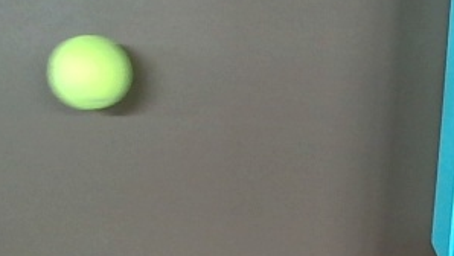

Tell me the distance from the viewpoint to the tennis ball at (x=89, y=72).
About 50.9 cm.
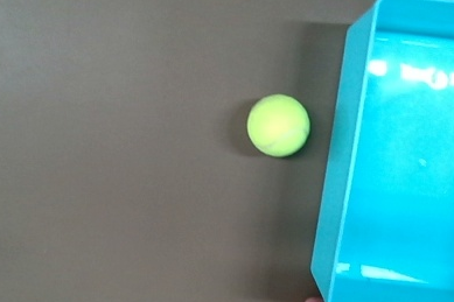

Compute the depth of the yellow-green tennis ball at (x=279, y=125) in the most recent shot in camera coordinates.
That's 46.5 cm.
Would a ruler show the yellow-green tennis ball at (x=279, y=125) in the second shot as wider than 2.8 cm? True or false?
true
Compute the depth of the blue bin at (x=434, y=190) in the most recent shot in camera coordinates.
About 53.3 cm.
